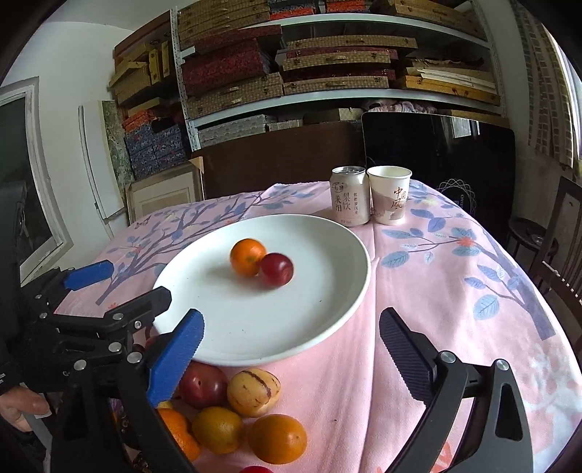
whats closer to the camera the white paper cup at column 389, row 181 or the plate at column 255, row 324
plate
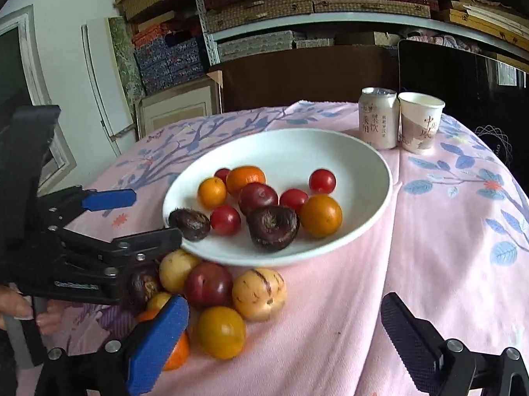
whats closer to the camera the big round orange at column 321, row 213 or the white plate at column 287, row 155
big round orange
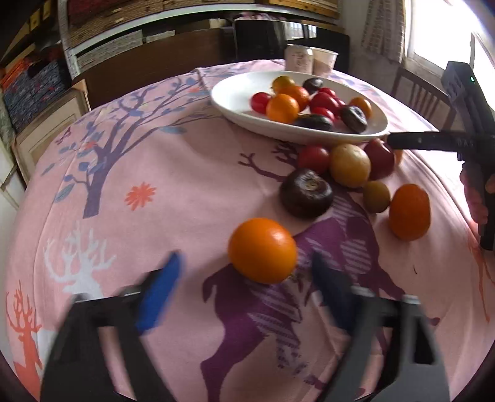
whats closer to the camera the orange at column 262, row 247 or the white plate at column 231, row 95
orange
